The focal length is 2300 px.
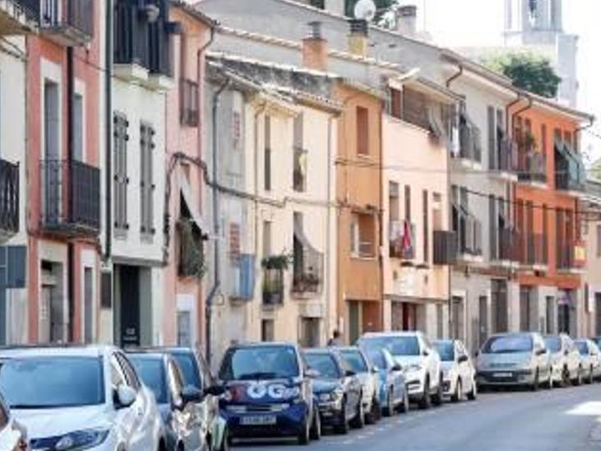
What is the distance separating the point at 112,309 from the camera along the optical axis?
1687 inches

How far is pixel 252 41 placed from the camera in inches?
2411

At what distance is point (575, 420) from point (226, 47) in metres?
19.3

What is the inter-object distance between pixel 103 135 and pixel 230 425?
863 cm

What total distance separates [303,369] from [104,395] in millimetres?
14340

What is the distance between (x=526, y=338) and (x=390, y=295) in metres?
4.36

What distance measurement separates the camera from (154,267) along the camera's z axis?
4502 cm

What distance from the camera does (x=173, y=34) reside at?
4540cm

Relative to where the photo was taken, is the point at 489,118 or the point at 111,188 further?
the point at 489,118

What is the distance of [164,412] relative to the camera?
23.9 metres

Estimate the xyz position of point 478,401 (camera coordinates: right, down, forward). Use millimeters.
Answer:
(4317, 4248, 55718)

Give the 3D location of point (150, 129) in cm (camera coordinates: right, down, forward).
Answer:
(-293, -187, 4492)

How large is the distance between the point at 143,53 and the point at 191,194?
16.9 ft

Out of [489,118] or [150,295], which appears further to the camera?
[489,118]

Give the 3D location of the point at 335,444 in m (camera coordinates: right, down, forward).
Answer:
(0.53, 3.31, 34.77)

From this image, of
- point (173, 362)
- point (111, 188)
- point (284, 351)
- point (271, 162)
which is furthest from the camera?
point (271, 162)

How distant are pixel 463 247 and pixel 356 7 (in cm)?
824

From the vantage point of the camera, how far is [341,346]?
4996 cm

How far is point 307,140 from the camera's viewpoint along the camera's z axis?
57.6 m

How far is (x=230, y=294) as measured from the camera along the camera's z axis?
50980mm

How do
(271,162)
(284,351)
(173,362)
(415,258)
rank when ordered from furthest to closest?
(415,258) > (271,162) > (284,351) > (173,362)

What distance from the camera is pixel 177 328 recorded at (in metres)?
47.0
